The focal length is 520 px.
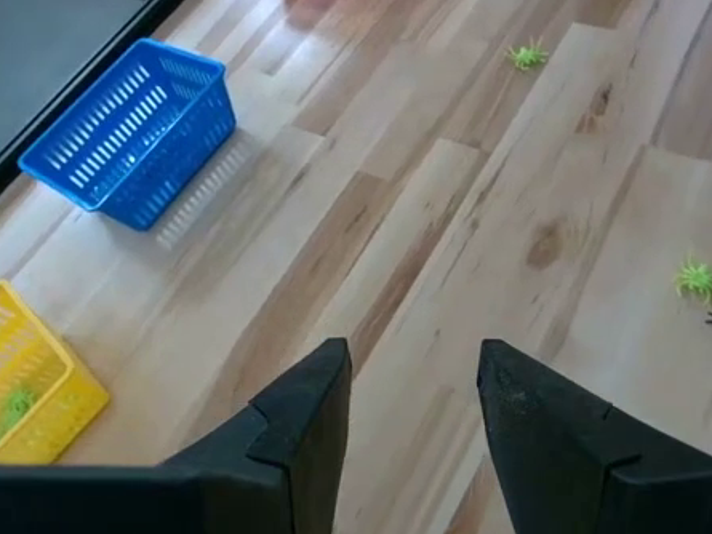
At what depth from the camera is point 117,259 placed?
420mm

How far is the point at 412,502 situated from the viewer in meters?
0.28

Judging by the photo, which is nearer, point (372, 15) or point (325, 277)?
point (325, 277)

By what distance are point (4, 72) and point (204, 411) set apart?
2.71 metres

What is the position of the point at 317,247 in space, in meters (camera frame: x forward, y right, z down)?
(0.374, -0.027, -0.014)

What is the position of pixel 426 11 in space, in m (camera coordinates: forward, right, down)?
(0.466, 0.064, -0.230)

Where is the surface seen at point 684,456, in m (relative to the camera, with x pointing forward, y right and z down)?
(0.059, 0.039, 0.022)

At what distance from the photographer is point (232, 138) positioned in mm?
454

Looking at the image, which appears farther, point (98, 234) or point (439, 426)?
point (98, 234)

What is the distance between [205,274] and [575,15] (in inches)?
14.15

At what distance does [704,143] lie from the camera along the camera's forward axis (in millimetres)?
331

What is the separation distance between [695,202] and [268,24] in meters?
0.41

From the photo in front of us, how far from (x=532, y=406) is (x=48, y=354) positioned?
402 mm

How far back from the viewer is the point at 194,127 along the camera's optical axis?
41.3 centimetres

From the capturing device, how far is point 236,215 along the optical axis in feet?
1.34

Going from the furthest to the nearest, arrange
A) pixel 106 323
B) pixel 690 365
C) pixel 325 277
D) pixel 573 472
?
pixel 106 323
pixel 325 277
pixel 690 365
pixel 573 472

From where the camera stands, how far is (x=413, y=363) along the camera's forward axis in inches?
12.32

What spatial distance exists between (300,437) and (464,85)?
1.296 ft

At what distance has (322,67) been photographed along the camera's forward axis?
0.47 metres

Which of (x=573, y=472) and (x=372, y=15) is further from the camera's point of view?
(x=372, y=15)

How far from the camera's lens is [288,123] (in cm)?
44.3

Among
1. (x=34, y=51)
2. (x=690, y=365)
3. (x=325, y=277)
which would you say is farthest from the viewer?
(x=34, y=51)

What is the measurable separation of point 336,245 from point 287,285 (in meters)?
0.04
